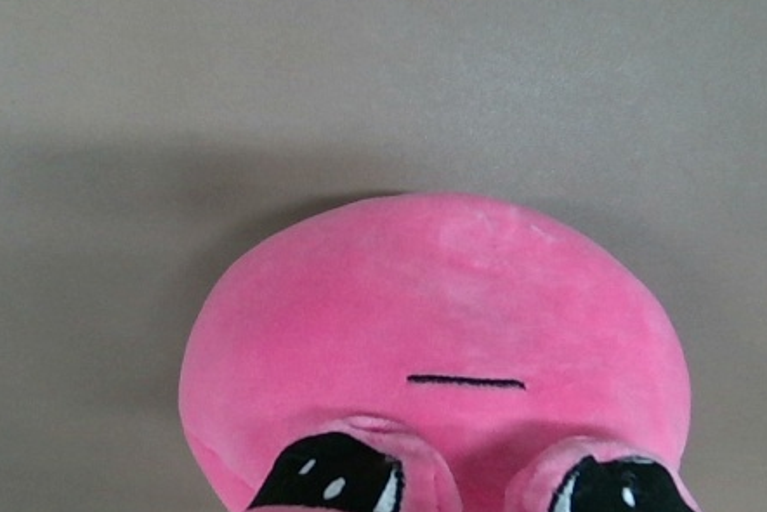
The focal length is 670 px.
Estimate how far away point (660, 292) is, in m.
0.307
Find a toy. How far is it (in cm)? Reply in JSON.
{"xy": [431, 377], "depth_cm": 20.0}
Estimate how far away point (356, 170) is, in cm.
29.4
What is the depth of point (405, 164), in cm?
29.2
